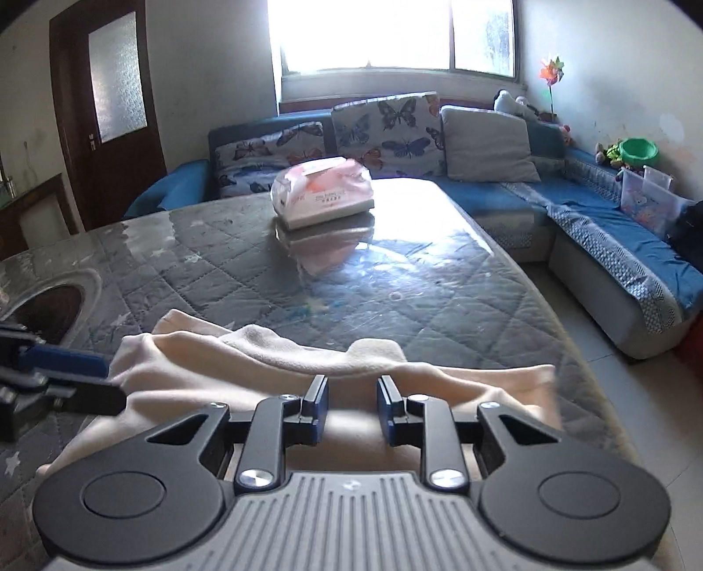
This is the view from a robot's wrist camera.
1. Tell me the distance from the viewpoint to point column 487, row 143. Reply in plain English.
About 1.618 m.
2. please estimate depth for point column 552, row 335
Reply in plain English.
It's 0.219 m away.
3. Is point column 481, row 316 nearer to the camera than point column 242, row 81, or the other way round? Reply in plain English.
Point column 481, row 316 is in front.
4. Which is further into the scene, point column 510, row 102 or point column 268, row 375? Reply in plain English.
Point column 510, row 102, it's more distant.
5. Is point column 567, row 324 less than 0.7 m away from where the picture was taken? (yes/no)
No
